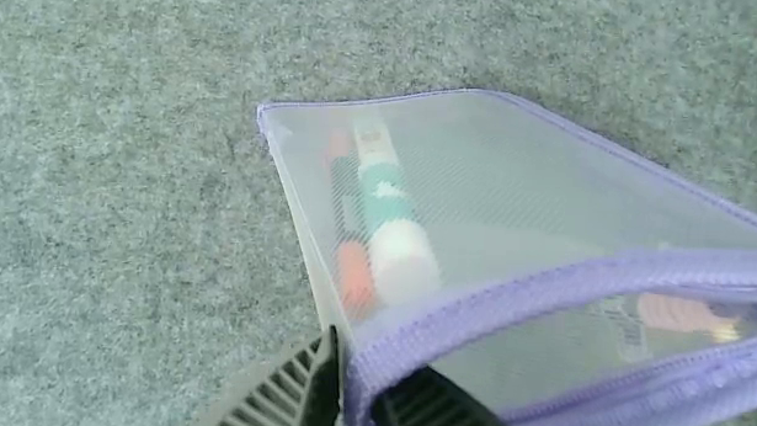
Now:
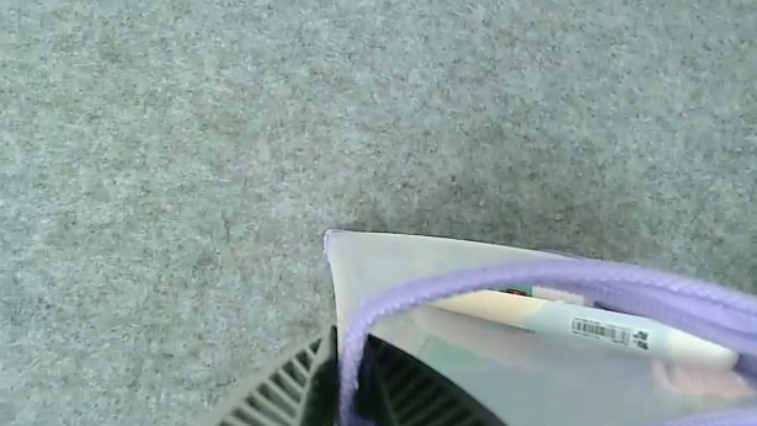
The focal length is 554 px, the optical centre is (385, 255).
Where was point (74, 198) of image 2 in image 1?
[69, 132]
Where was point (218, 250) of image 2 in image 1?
[224, 170]
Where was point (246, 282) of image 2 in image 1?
[257, 200]
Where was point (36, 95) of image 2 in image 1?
[17, 29]
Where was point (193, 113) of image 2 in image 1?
[181, 30]
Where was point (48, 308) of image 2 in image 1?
[57, 246]
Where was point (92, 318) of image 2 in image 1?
[104, 252]
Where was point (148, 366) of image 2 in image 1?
[166, 295]
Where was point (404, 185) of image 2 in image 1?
[413, 82]
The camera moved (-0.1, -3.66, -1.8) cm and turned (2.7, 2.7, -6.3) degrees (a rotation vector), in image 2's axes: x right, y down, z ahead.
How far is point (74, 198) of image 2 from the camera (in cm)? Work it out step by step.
Match in image 1: (69, 132)
Lens distortion: small
With the camera's turn undone = (69, 132) rotated by (-2.7, -2.7, 6.3) degrees = (52, 120)
Disparity in y = 120 − 198 = -78 px
Pixels from centre = 120 − 255 = -135 px
Depth = (focal length × move down − pixels from centre × move ahead) / disparity = (554 × (-3.66) − (-135) × (-1.8)) / (-78) = (-2027.64 − 243) / (-78) = -2270.64 / (-78) = 29.1 cm
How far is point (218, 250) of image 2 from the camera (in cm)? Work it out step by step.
Match in image 1: (224, 170)
Lens distortion: small
With the camera's turn undone = (224, 170) rotated by (-2.7, -2.7, 6.3) degrees = (206, 177)
Disparity in y = 177 − 250 = -73 px
Pixels from centre = 177 − 255 = -78 px
Depth = (focal length × move down − pixels from centre × move ahead) / disparity = (554 × (-3.66) − (-78) × (-1.8)) / (-73) = (-2027.64 − 140.4) / (-73) = -2168.04 / (-73) = 29.7 cm
